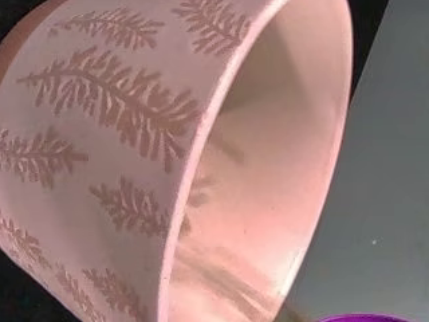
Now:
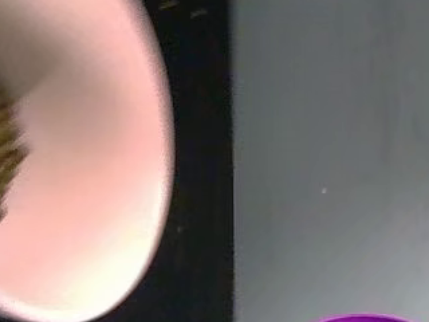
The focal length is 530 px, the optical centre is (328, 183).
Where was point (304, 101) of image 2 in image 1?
[389, 150]
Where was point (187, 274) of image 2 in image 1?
hidden
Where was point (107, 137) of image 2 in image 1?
[273, 187]
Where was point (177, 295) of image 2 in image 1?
hidden
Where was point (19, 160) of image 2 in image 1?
hidden
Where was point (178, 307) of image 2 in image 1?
out of view
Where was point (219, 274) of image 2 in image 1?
hidden
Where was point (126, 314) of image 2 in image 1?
out of view
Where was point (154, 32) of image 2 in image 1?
hidden
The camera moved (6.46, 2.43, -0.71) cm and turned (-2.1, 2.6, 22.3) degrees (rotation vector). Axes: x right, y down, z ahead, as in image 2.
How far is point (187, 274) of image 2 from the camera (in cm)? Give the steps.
In image 1: hidden, so can't triangulate
Depth ~ 41.9 cm
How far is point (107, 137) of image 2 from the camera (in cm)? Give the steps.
In image 1: (273, 187)
Lens distortion: small
With the camera's turn undone = (273, 187) rotated by (2.1, -2.6, -22.3) degrees = (251, 193)
Parallax in x = 251 - 107 = 144 px
Pixels from centre = 251 - 328 = -77 px
Depth = (focal length * move right - pixels from centre * move ahead) / parallax = (530 * 6.46 - (-77) * (-0.71)) / 144 = (3423.8 - 54.67) / 144 = 3369.13 / 144 = 23.4 cm
